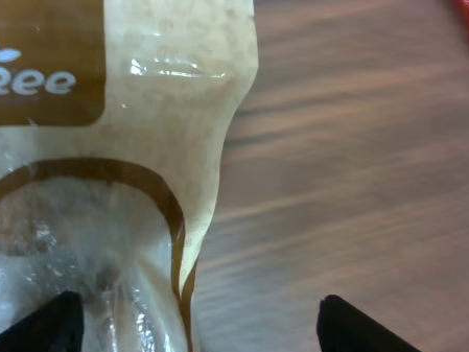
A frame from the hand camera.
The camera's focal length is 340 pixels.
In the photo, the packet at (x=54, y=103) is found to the left of the gripper.
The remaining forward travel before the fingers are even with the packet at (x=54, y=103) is 0.034 m.
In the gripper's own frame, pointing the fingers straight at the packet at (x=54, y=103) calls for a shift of 0.046 m to the left and 0.051 m up.
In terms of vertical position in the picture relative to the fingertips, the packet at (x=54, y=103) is further up.
